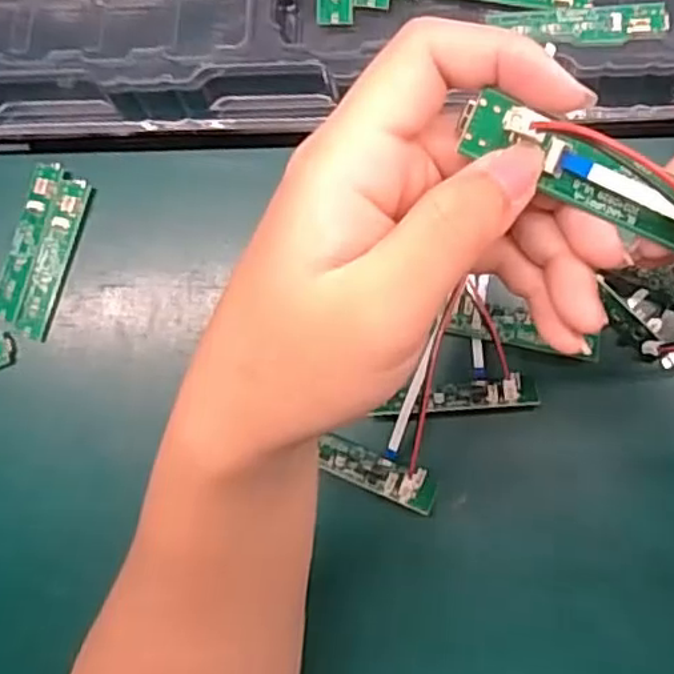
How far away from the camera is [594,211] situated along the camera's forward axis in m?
0.182

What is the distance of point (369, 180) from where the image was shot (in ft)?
0.541

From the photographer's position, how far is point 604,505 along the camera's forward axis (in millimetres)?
366

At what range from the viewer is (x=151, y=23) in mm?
381

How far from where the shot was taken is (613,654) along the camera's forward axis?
0.360 m

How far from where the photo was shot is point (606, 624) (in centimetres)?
36.2

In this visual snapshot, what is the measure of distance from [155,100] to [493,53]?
0.794 ft

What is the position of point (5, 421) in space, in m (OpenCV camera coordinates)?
(-0.167, 0.039, 0.423)

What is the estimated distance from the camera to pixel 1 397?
16.50 inches

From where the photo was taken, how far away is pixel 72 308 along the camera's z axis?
41.6 centimetres

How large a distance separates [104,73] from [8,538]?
24.5 cm

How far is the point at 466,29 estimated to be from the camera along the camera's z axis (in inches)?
6.38

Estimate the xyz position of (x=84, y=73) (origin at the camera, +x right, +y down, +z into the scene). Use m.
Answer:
(-0.116, -0.125, 0.358)

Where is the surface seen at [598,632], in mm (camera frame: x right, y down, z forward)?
(124, 134, 362)

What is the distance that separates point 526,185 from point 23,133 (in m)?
0.316
